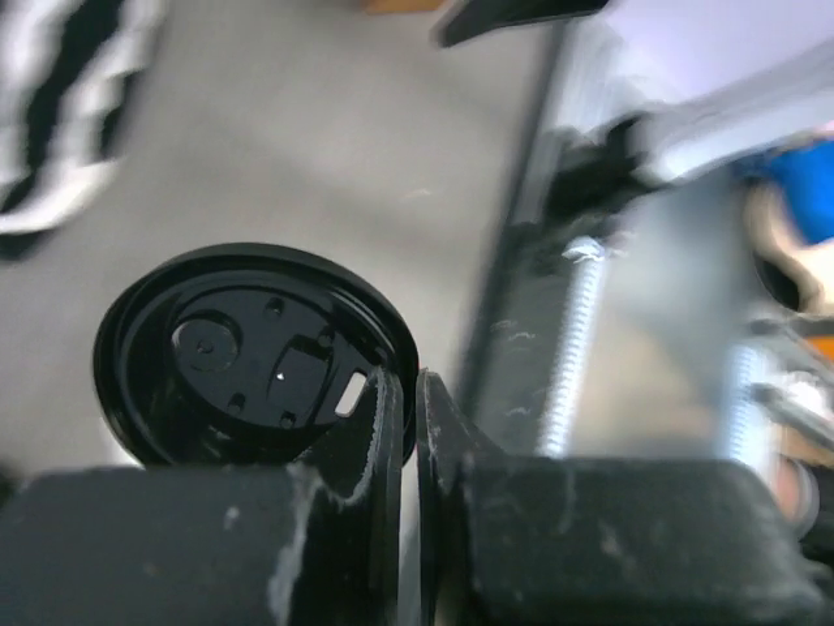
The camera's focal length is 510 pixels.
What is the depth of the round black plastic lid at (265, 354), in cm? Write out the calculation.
Actual span ≈ 9.0 cm
Edge pixels: (94, 354), (416, 354)
Span in pixels = 416 − 94 = 322 px
Distance = focal length × actual span / span in pixels = 510 × 9.0 / 322 = 14.3 cm
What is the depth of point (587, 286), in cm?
64.7
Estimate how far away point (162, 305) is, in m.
0.14
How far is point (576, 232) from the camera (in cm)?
63.8
